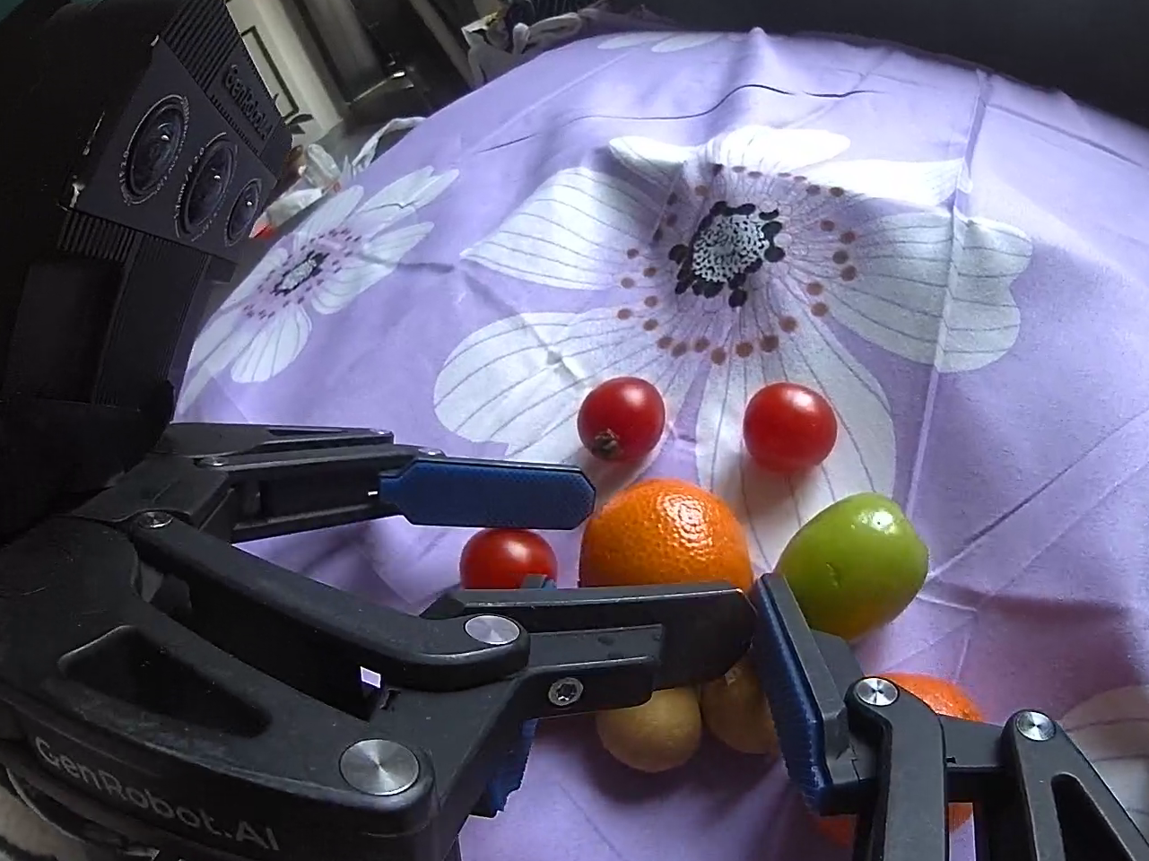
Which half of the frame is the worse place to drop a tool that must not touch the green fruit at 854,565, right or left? right
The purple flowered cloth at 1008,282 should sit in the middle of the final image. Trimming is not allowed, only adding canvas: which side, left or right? right
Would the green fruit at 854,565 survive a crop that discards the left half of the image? yes
